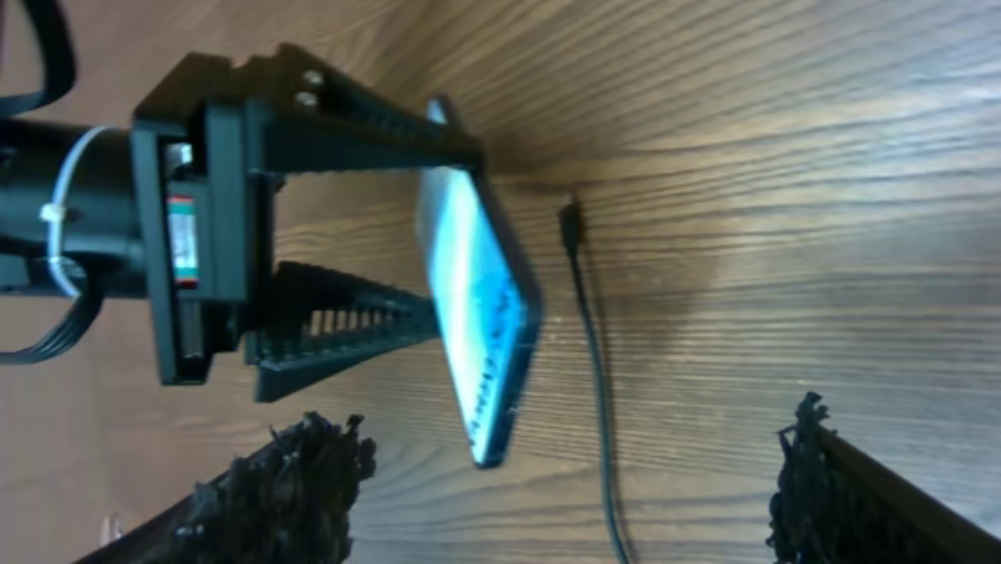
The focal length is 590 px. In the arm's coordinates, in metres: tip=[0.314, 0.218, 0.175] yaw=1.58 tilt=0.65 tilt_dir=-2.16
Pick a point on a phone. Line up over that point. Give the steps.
Phone: pixel (481, 320)
Where the gripper would land: (805, 287)
Offset right in the image: about -0.079 m
Offset up in the image: about -0.002 m
Image right, in the arm's axes = (cos(yaw), sin(yaw)) = (cos(1.58), sin(1.58)) = (-0.009, 1.000)
Image up, in the arm's axes = (-sin(yaw), cos(yaw)) = (-1.000, -0.009)
Move = offset right * image right + offset up * image up = -0.079 * (-0.009, 1.000) + (-0.002) * (-1.000, -0.009) = (0.003, -0.079) m
New position = tip + move = (0.314, 0.218) + (0.003, -0.079) = (0.317, 0.139) m
Distance to move = sqrt(0.003^2 + (-0.079)^2) = 0.079 m
Lined up already (within 0.02 m)? 0.079 >= 0.02, so no
